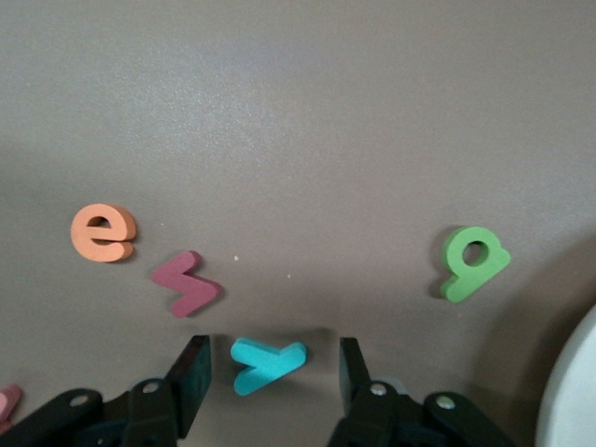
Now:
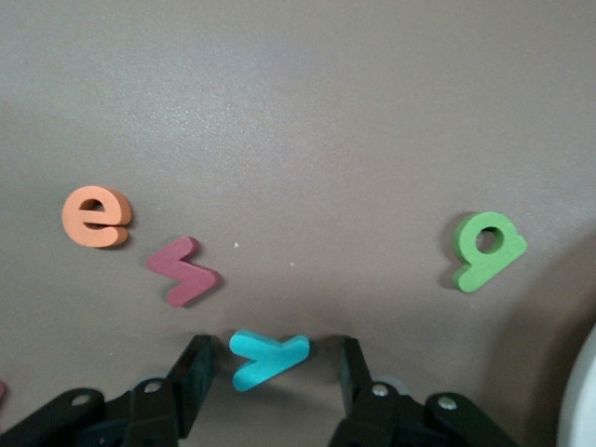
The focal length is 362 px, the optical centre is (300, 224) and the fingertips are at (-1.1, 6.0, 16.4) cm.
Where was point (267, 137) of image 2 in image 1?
[264, 155]
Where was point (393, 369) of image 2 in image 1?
[389, 366]
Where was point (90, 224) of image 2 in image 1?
[98, 240]
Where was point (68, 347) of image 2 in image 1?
[79, 355]
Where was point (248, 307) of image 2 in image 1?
[248, 317]
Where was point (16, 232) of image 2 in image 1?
[27, 247]
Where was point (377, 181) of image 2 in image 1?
[370, 196]
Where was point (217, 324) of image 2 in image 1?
[219, 332]
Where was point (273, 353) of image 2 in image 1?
[272, 360]
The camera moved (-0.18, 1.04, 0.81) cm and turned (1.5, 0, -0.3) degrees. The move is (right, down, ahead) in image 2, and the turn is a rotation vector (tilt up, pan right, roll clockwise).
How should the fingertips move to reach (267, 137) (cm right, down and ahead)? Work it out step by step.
Match in image 1: (264, 155)
Lens distortion: small
Corrected for the turn = (264, 155) rotated by (-1.5, 0, 0.3) degrees = (265, 165)
Disparity in y = 165 - 137 = 28 px
Pixels from centre = 165 - 224 = -59 px
Depth = (focal length * move down - pixels from centre * move ahead) / disparity = (362 * 1.04 - (-59) * 0.81) / 28 = (376.48 - (-47.79)) / 28 = 424.27 / 28 = 15.2 cm
Right of the camera = (x - centre x) * depth / focal length = (267 - 300) * 15.2 / 362 = -1.4 cm
Down from the camera = (y - centre y) * depth / focal length = (137 - 224) * 15.2 / 362 = -3.7 cm
Offset = (right, down, depth) - fingertips = (-1.4, -3.7, 15.2) - (-1.1, 6.0, 16.4) = (-0.3, -9.7, -1.2) cm
Would closing now pinch that exact spot? no
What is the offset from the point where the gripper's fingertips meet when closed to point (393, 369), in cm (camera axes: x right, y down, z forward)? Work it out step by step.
Match in image 1: (389, 366)
Lens distortion: small
Corrected for the turn = (389, 366) rotated by (-1.5, 0, 0.3) degrees = (389, 378)
Disparity in y = 378 - 369 = 9 px, too small to triangulate
Depth by eye ~ 15.3 cm
Right of the camera = (x - centre x) * depth / focal length = (393 - 300) * 15.3 / 362 = 3.9 cm
Down from the camera = (y - centre y) * depth / focal length = (369 - 224) * 15.3 / 362 = 6.1 cm
Offset = (right, down, depth) - fingertips = (3.9, 6.1, 15.3) - (-1.1, 6.0, 16.4) = (5.0, 0.1, -1.1) cm
Would closing now pinch that exact spot? no
